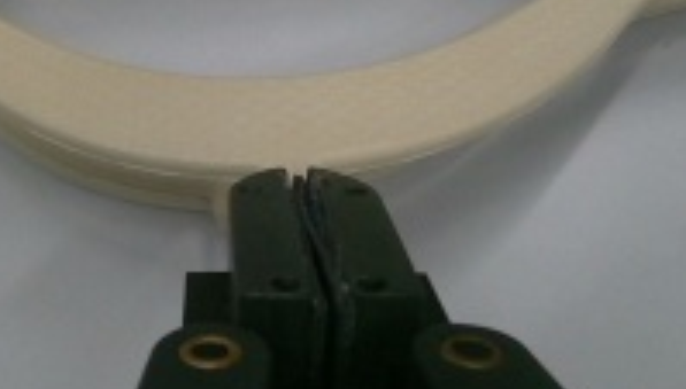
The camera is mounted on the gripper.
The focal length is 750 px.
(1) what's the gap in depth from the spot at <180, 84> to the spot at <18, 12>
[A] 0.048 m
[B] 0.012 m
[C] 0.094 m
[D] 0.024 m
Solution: [A]
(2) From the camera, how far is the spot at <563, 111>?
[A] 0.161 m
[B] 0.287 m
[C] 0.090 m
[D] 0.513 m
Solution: [A]
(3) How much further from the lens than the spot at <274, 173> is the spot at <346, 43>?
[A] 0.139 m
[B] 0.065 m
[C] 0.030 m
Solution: [B]
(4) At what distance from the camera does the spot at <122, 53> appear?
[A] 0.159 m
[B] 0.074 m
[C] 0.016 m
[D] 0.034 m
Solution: [A]
